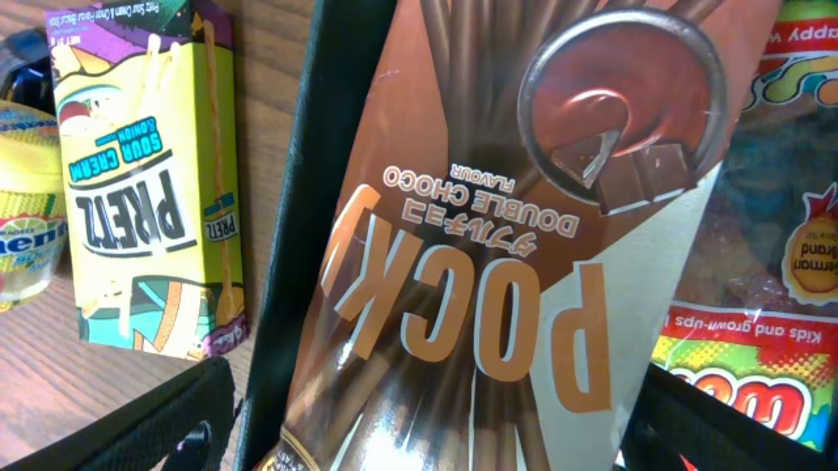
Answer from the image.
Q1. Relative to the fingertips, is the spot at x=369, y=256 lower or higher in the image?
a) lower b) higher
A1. b

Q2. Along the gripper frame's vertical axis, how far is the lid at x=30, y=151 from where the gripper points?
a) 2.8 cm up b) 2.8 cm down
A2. a

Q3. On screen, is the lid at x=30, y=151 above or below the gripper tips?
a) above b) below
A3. a

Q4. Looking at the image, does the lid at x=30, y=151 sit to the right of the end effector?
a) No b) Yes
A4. a

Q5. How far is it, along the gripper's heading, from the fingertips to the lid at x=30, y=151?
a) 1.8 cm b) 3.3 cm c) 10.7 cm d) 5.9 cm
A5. c

